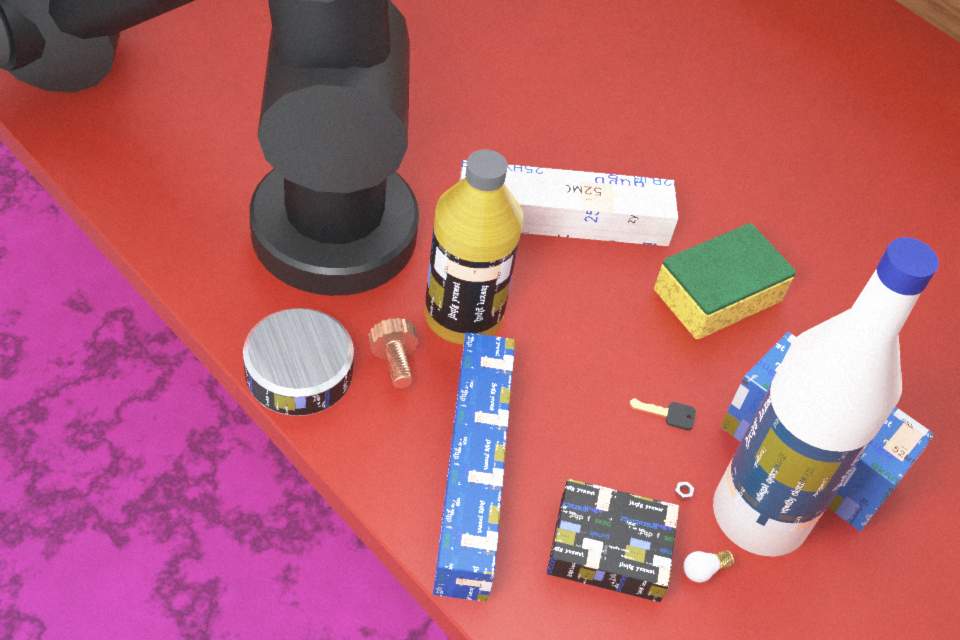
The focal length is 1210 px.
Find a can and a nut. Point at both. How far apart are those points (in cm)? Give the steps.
Can: pixel (298, 361), depth: about 92.9 cm
Nut: pixel (686, 488), depth: about 93.5 cm
Offset across the image: about 31.5 cm
Depth offset = 93.5 - 92.9 = 0.6 cm
Distance = sqrt(offset across the image^2 + depth offset^2) = sqrt(31.5^2 + 0.6^2) = 31.5 cm
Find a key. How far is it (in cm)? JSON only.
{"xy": [671, 413], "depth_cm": 97.6}
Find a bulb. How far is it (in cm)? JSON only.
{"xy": [706, 564], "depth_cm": 87.5}
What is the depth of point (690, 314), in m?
1.021
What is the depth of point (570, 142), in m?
1.163
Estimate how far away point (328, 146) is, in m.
0.894
